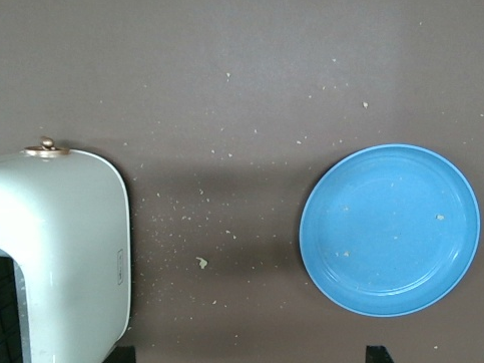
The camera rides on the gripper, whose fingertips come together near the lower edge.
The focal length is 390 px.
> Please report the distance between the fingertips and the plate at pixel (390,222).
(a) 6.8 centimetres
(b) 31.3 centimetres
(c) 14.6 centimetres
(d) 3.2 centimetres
(b) 31.3 centimetres
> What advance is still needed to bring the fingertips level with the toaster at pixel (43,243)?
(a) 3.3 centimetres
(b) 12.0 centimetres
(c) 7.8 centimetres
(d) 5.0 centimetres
(b) 12.0 centimetres
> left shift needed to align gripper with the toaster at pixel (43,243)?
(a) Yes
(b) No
(a) Yes
